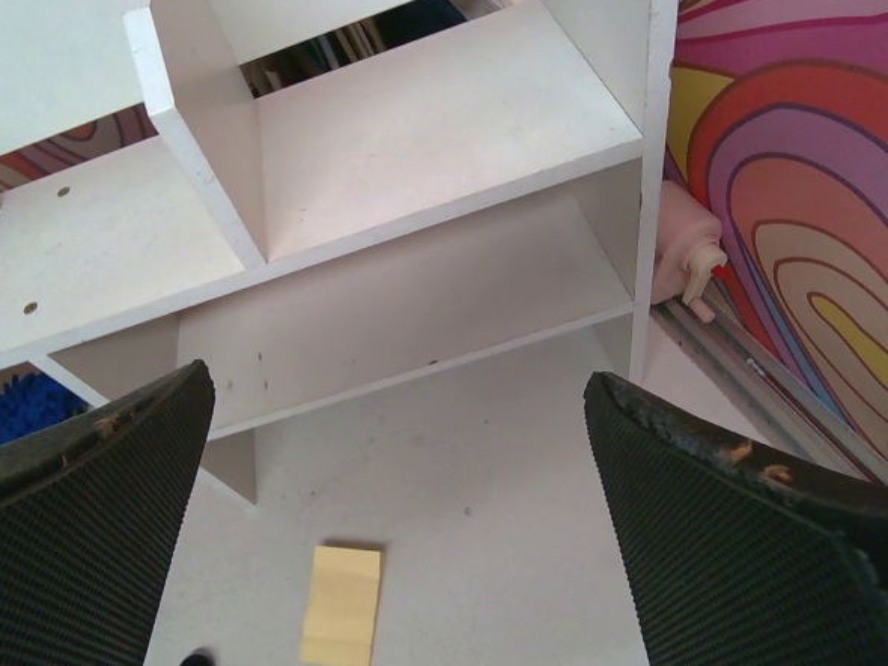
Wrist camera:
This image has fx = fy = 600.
1. Operator check: the bookshelf at pixel (428, 208) left or right of TCP?
right
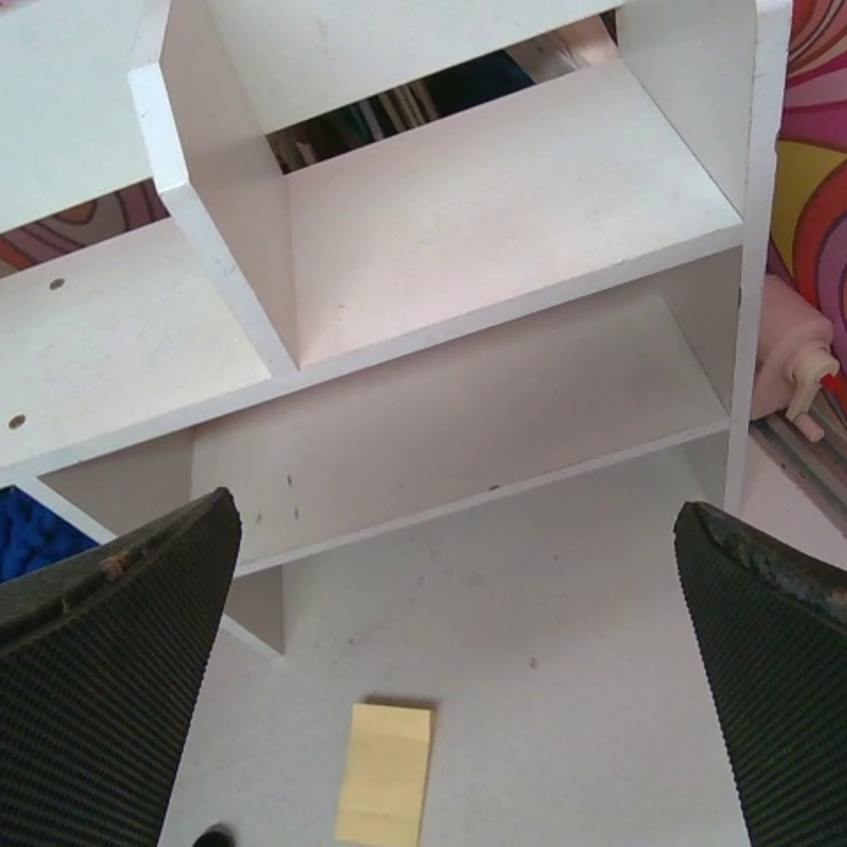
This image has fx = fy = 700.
2. Operator check: the small yellow paper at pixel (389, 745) left or right of TCP?
left
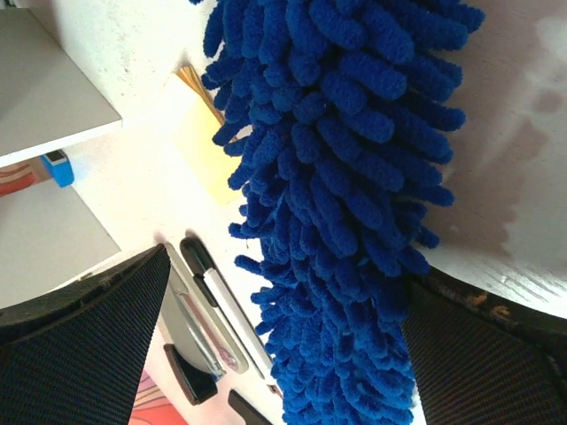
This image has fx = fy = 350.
3. Operator check: the long blue fluffy microfiber duster left or right of TCP?
right
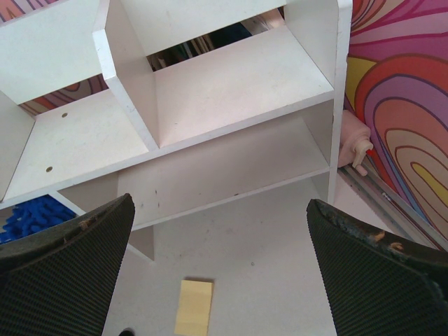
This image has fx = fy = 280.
4. Operator check: the small yellow paper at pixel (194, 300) left or right of TCP?
left
